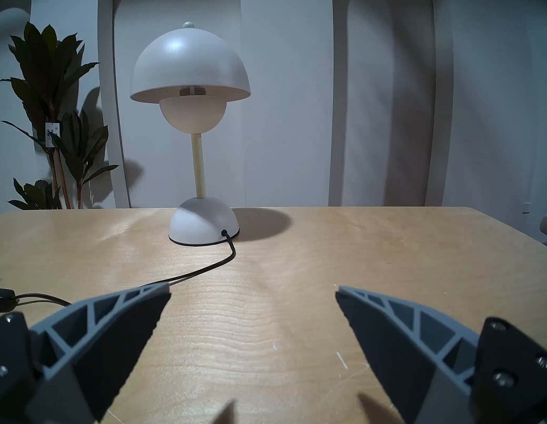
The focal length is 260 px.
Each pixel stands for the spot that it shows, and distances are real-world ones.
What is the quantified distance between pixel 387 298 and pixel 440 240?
37.7 cm

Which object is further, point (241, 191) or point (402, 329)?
point (241, 191)

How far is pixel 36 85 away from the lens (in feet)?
3.21

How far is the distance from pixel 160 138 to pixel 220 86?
145.0 centimetres

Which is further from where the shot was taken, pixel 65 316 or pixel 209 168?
pixel 209 168

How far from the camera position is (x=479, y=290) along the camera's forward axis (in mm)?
262

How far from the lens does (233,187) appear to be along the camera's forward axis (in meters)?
1.71

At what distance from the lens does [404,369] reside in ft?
0.23

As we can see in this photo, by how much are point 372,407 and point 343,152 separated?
5.707ft

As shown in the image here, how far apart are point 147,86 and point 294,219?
0.33 m

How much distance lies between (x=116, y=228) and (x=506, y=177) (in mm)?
2462

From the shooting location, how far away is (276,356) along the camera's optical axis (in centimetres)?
18.7

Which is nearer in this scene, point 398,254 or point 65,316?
point 65,316

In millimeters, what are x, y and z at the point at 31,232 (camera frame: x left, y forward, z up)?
(478, 421, -40)

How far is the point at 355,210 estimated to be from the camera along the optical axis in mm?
552

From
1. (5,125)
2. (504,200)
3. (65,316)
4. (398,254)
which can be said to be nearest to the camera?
(65,316)

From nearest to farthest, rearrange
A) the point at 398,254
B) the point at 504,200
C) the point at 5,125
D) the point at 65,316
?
the point at 65,316 → the point at 398,254 → the point at 5,125 → the point at 504,200

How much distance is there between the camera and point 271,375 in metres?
0.17

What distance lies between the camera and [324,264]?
32.6 centimetres

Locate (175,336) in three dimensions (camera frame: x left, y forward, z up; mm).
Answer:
(81, 202, -105)

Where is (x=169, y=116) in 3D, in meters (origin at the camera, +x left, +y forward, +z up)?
(0.149, 0.355, 0.139)

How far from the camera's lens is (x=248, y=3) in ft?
4.20

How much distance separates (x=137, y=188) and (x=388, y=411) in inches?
71.30
